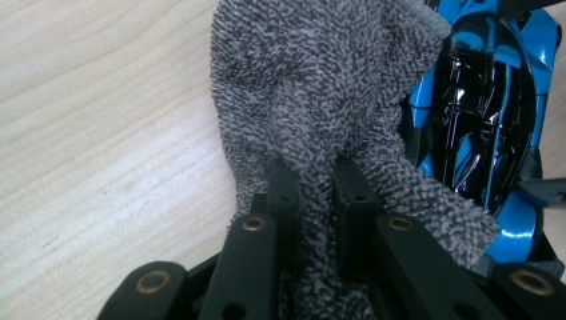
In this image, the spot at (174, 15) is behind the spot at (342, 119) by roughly 5.5 cm.
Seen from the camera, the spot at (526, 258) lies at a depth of 10.7 cm.
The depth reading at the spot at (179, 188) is 12.7 cm.
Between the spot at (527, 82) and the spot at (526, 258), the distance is 7.2 cm.
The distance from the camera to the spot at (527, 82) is 12.1 cm.
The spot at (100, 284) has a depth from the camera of 11.7 cm.
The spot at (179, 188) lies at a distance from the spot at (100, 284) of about 4.9 cm.
